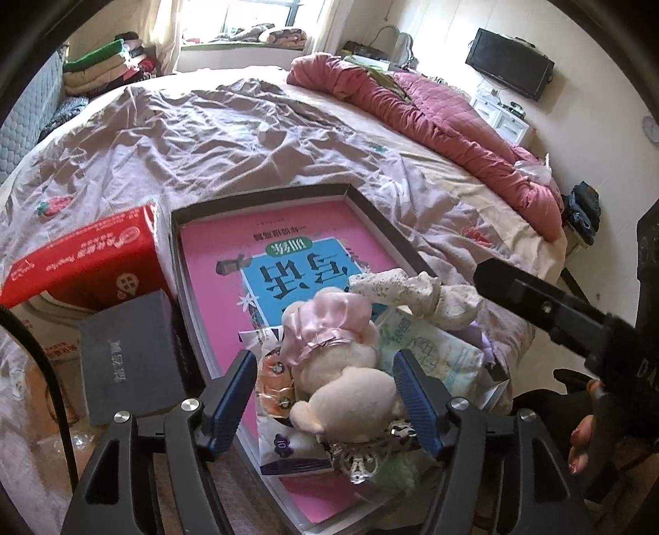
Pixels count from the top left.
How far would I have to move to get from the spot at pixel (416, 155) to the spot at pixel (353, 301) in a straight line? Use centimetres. 60.2 cm
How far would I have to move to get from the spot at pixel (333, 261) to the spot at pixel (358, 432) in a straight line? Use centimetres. 18.4 cm
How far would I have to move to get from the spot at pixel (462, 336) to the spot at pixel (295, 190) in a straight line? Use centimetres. 23.8 cm
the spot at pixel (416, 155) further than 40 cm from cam Yes
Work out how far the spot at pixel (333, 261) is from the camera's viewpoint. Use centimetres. 26.2 cm
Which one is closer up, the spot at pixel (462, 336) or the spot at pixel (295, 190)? The spot at pixel (462, 336)
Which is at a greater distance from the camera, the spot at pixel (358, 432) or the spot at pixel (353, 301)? The spot at pixel (353, 301)
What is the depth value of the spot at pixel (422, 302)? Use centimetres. 15.6 cm
